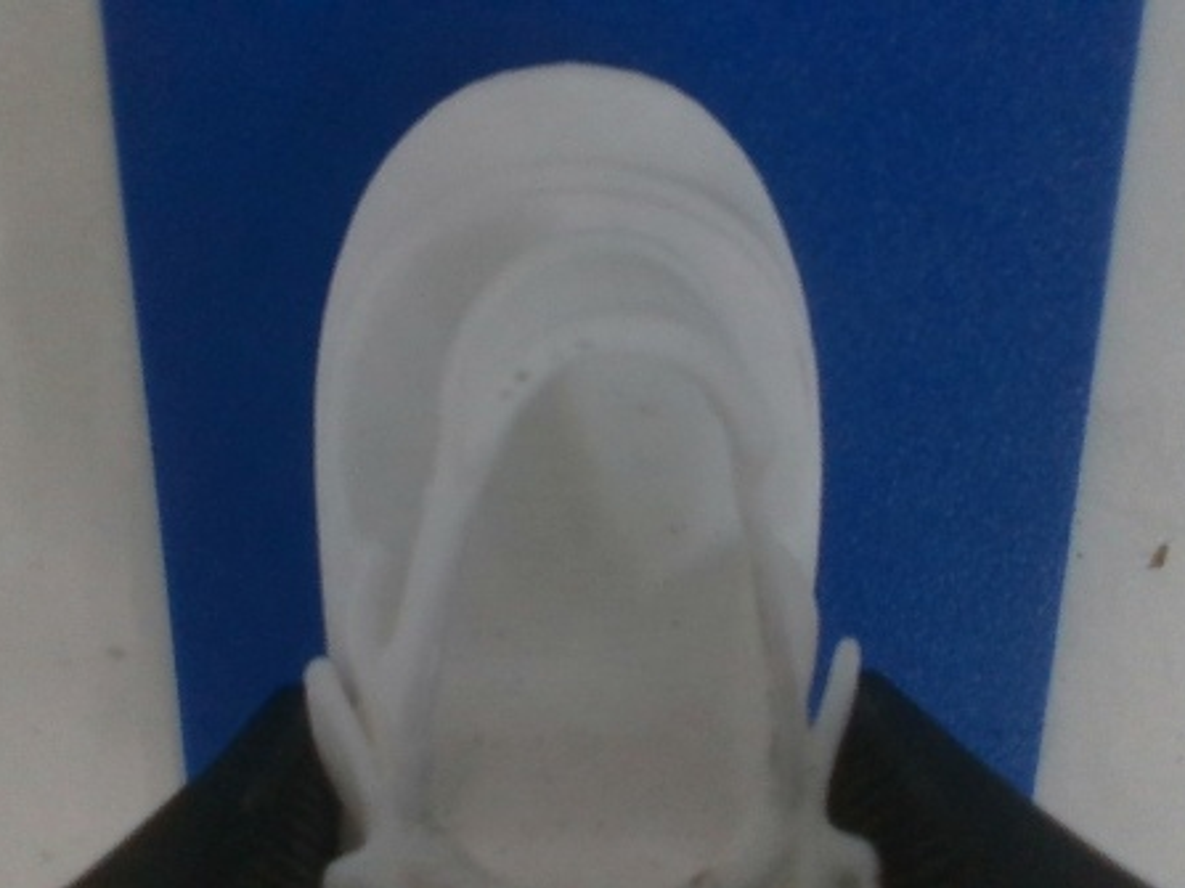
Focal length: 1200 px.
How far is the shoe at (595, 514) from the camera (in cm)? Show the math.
True size ≈ 5.5 cm
Opposite edges: (323, 537), (817, 497)
Apparent size = √((817 − 323)² + (537 − 497)²) = 496 px
Depth = focal length × true size ÷ apparent size = 1200 × 5.5 ÷ 496 = 13.3 cm
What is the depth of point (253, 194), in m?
0.13
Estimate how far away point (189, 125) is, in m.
0.12
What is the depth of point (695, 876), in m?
0.12
